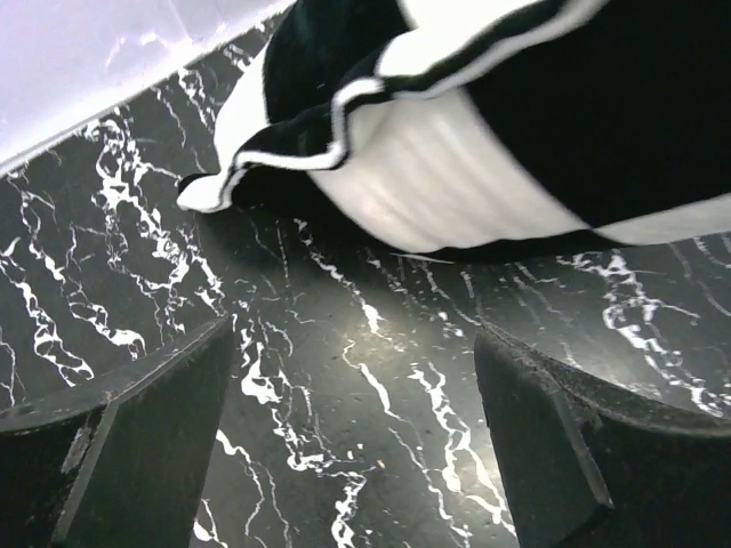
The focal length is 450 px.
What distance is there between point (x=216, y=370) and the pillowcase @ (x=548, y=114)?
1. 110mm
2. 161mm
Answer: 2.
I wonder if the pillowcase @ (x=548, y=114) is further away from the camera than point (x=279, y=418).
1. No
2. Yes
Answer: 1.
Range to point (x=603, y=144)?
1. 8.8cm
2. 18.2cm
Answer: 2.
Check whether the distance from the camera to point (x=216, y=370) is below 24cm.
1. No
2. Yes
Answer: 2.
